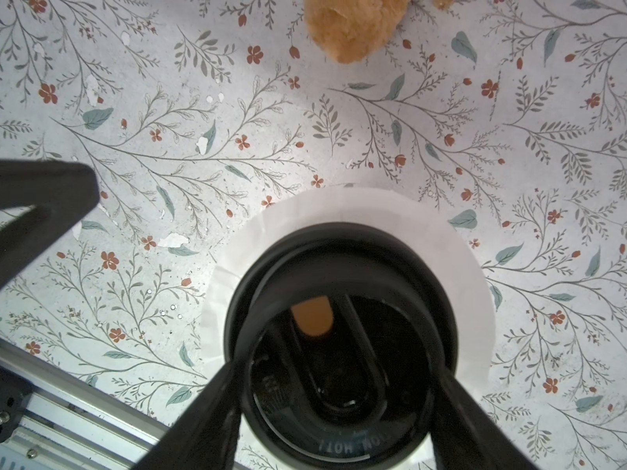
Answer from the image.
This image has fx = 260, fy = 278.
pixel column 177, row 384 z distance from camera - 12.5 inches
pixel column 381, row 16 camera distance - 7.8 inches
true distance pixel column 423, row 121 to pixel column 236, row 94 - 7.7 inches
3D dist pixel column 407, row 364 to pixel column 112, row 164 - 13.1 inches
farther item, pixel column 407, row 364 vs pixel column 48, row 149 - pixel column 48, row 149
